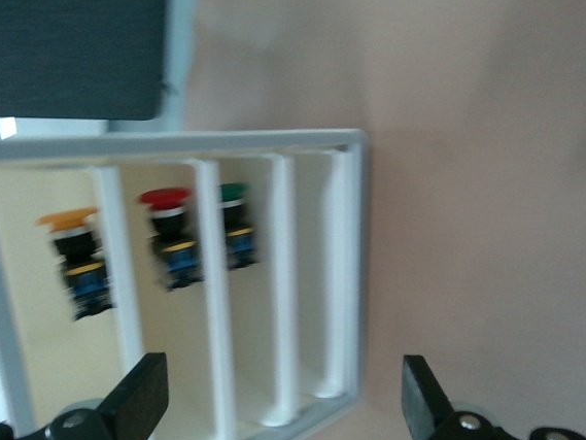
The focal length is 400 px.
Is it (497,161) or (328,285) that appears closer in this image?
(497,161)

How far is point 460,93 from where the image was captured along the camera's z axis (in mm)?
289

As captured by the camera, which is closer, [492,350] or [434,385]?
[434,385]

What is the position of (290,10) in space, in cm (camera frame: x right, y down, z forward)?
(-0.2, -22.8, 43.6)

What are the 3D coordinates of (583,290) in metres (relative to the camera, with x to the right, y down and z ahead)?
(0.181, 0.044, 0.238)

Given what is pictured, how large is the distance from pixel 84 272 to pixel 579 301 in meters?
0.33

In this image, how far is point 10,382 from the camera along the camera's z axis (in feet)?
0.75

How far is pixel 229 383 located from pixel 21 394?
14.5 cm

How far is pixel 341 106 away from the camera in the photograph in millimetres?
390

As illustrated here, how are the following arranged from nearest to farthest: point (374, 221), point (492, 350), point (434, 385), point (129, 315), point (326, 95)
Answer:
point (434, 385)
point (129, 315)
point (492, 350)
point (374, 221)
point (326, 95)

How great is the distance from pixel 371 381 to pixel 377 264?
127mm

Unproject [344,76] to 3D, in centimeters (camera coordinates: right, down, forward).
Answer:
(5.0, -13.7, 38.3)

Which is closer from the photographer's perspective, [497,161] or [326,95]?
[497,161]

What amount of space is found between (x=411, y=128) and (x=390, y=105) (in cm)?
3.0

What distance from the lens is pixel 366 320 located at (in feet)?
1.31

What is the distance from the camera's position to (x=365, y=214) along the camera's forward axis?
0.38 m

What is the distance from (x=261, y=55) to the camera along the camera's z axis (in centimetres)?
49.3

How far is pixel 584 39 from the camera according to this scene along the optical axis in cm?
22.4

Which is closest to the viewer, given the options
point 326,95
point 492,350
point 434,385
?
point 434,385

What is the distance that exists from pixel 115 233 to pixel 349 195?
0.20 meters

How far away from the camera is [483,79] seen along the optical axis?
0.899 ft

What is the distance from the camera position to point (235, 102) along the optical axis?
556 millimetres

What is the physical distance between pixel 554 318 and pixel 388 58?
0.24 meters
